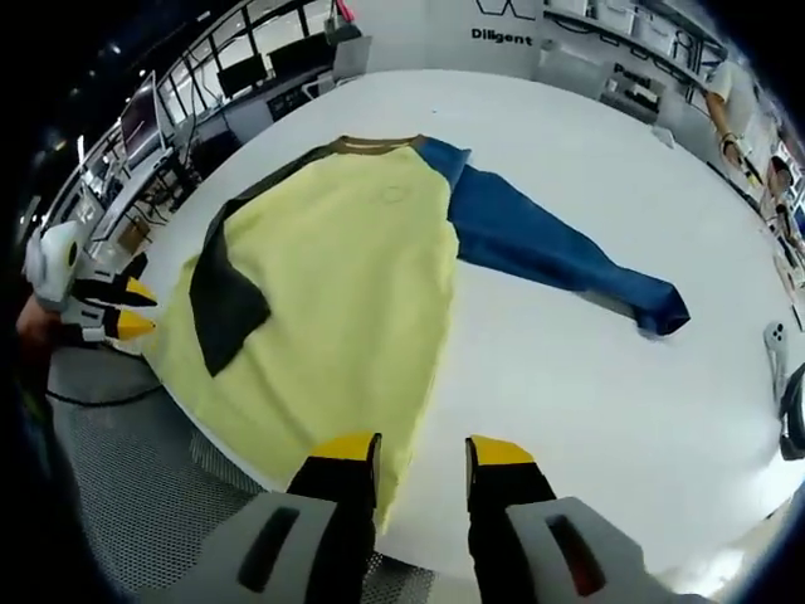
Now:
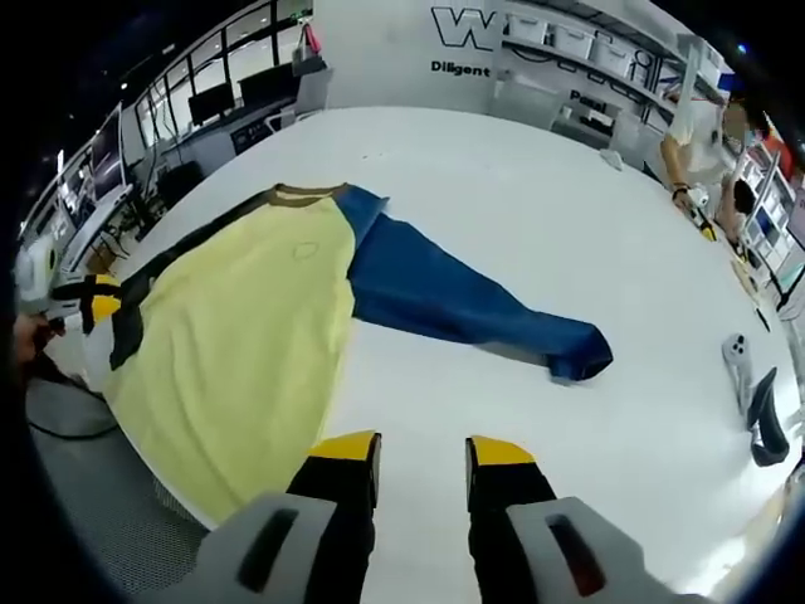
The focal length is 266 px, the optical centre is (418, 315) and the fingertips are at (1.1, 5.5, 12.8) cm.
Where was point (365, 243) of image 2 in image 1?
[457, 189]
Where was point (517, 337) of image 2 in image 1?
[610, 289]
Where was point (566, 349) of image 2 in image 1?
[651, 304]
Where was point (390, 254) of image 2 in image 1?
[485, 202]
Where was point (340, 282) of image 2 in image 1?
[443, 223]
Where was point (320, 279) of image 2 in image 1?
[421, 220]
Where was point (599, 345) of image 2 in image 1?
[678, 303]
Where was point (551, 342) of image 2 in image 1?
[639, 297]
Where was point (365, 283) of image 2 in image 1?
[468, 226]
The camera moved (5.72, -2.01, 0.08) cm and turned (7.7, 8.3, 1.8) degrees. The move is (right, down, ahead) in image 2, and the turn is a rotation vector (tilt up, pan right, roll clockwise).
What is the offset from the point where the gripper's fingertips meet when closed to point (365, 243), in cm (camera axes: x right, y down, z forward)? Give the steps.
In image 1: (457, 189)
Lens distortion: too large to triangulate
Estimated depth ~ 28.0 cm
Right of the camera ~ -5.8 cm
Down from the camera ~ -7.9 cm
Offset = (right, down, depth) - fingertips = (-5.8, -7.9, 28.0) - (1.1, 5.5, 12.8) = (-6.9, -13.4, 15.2) cm
Would the fingertips close on that exact spot? no
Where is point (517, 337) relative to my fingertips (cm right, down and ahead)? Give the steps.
In image 1: (610, 289)
Lens distortion: too large to triangulate
Estimated depth ~ 20.8 cm
Right of the camera ~ 8.2 cm
Down from the camera ~ 1.9 cm
Offset = (right, down, depth) - fingertips = (8.2, 1.9, 20.8) - (1.1, 5.5, 12.8) = (7.1, -3.6, 8.0) cm
Would the fingertips close on that exact spot? no
